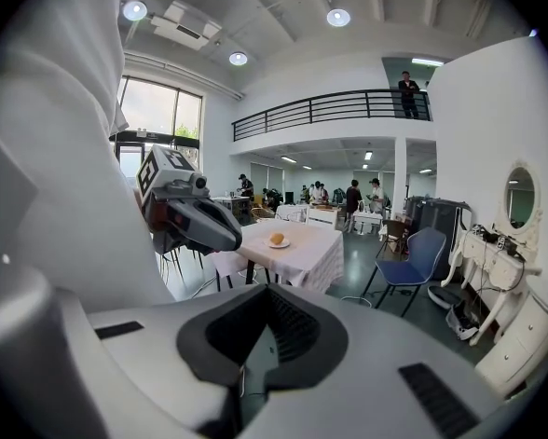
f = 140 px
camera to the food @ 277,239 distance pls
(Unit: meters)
I'd estimate 0.820 meters.
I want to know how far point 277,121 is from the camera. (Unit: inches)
I'd estimate 155.5 inches.
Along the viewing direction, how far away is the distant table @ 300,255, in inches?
Roughly 27.7 inches.
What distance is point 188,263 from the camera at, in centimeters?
198.7 centimeters or so.
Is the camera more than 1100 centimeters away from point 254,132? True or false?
False.
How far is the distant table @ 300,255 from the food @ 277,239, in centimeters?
Approximately 18.0 centimeters.
